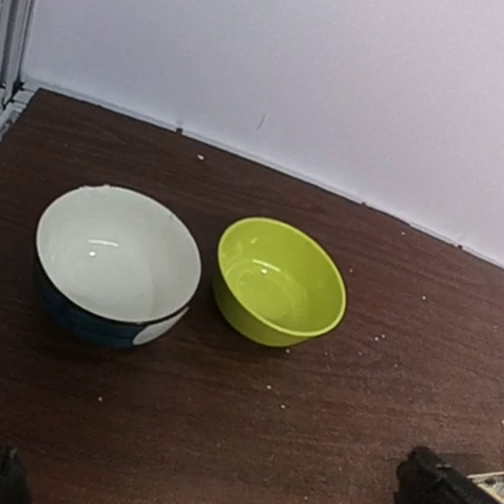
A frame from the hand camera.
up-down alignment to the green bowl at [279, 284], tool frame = Down by 10.7 cm
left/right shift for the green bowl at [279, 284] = Right by 5.8 cm
